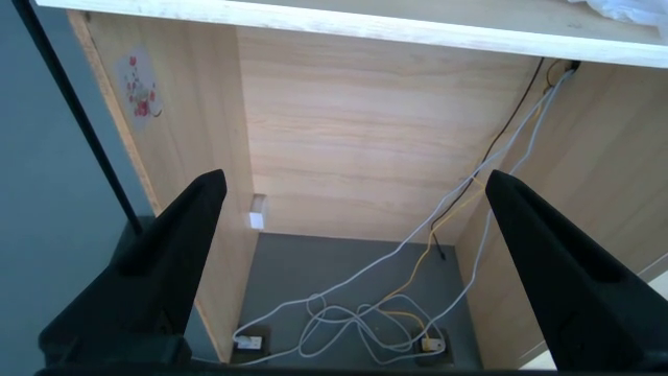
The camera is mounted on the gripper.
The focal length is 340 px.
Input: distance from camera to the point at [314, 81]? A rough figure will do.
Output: 84 cm
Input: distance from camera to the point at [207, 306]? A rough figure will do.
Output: 72 cm
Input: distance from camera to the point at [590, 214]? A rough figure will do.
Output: 69 cm
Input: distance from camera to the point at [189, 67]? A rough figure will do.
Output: 53 cm
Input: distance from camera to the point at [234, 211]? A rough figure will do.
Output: 91 cm
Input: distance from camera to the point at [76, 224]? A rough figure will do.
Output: 113 cm
